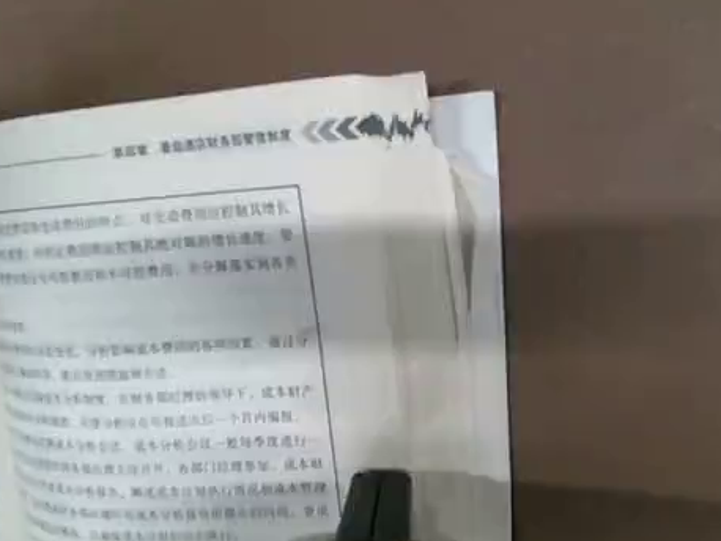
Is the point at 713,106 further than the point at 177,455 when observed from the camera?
No

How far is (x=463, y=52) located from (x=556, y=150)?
33 millimetres

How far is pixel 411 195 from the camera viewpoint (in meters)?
0.148

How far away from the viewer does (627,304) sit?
13.3cm

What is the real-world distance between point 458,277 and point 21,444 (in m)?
0.150

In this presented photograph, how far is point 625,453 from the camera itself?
13.7 centimetres

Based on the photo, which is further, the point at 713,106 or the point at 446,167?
the point at 446,167

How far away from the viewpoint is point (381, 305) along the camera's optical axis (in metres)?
0.154

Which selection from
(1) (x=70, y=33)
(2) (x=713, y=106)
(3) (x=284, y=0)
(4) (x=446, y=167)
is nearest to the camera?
(2) (x=713, y=106)

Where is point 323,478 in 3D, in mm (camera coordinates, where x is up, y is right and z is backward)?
(-57, -10, -167)

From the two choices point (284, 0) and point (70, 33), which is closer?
point (284, 0)

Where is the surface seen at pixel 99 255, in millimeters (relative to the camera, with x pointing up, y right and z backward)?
(4, -70, -173)

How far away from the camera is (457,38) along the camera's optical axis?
14.5cm

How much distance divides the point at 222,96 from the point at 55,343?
0.086 meters

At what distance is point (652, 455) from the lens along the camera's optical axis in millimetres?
134

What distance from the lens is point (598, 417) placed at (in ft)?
0.455

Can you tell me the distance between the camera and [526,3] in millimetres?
137

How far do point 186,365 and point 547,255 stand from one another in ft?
0.331

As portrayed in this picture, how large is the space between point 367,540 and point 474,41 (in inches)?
4.44

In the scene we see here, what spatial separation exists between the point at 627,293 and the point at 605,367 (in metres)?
0.018

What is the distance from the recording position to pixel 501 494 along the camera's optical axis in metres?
0.151

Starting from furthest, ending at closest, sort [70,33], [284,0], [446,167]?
[70,33] → [284,0] → [446,167]

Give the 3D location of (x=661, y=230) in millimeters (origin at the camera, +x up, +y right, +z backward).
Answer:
(9, 66, -128)
